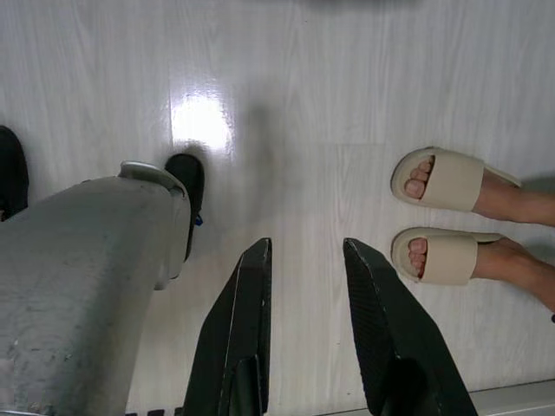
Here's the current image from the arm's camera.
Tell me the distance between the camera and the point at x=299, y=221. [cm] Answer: 66.6 centimetres
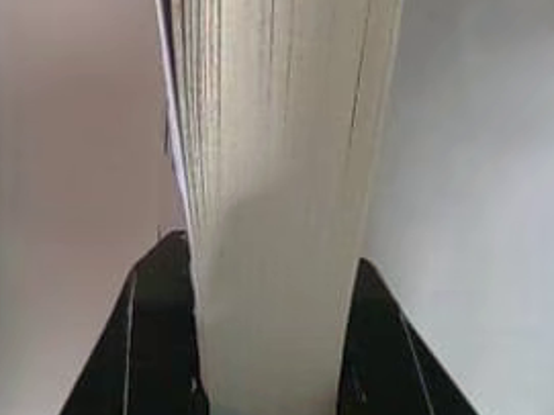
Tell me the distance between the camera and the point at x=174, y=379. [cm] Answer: 7.6 centimetres
